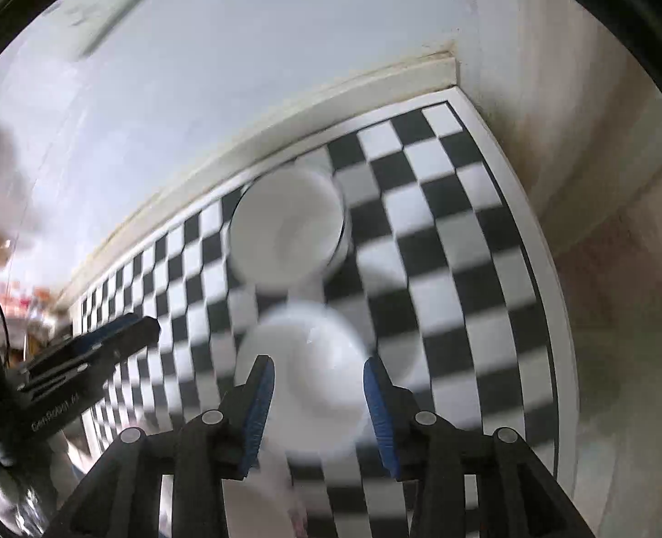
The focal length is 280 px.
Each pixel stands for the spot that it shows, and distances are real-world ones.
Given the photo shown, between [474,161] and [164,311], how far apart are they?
0.345 m

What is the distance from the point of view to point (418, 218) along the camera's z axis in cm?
20.0

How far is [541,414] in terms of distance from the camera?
137 mm

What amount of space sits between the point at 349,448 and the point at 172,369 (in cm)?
20.7

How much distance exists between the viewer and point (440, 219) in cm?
19.5

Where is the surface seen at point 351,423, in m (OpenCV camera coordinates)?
(0.016, 0.113, 0.183)

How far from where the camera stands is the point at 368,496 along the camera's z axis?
167 millimetres

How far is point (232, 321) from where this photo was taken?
24.2 cm

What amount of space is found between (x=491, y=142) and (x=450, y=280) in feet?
0.409

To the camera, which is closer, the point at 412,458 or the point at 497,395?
the point at 412,458

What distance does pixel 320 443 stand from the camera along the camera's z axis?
0.187m

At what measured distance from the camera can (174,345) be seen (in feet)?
0.865

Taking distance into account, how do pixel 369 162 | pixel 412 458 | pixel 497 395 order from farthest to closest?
pixel 369 162
pixel 497 395
pixel 412 458

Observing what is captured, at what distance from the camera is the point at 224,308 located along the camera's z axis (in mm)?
247

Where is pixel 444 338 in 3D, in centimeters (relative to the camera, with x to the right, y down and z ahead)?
(7.9, 4.7, 17.7)

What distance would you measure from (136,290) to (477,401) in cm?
39.5

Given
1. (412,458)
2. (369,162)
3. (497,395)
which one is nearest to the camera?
(412,458)

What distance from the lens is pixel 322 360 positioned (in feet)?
0.672

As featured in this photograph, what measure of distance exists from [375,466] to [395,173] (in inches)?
9.09

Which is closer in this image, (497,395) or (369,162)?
(497,395)

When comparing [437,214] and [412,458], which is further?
[437,214]

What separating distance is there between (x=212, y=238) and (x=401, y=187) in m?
0.189

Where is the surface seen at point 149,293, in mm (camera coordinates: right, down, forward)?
(-222, 27, 293)
